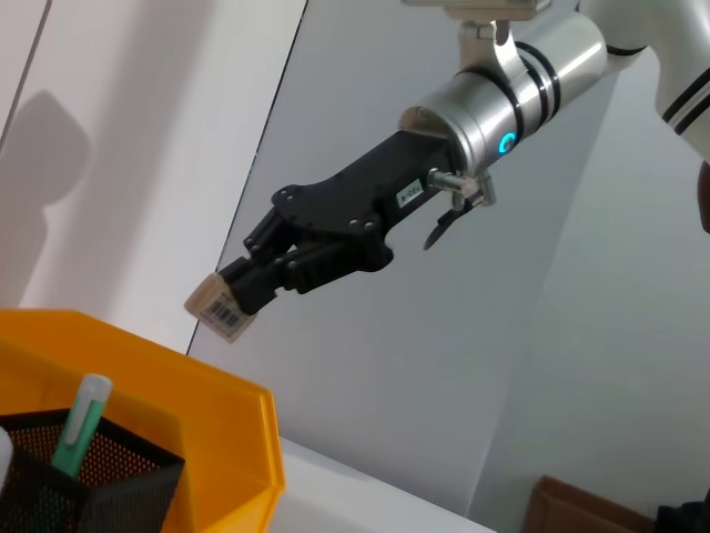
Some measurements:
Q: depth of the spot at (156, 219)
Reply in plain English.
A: Depth: 0.72m.
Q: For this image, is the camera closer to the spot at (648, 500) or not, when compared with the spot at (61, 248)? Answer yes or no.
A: no
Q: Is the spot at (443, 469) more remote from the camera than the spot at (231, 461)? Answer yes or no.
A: yes
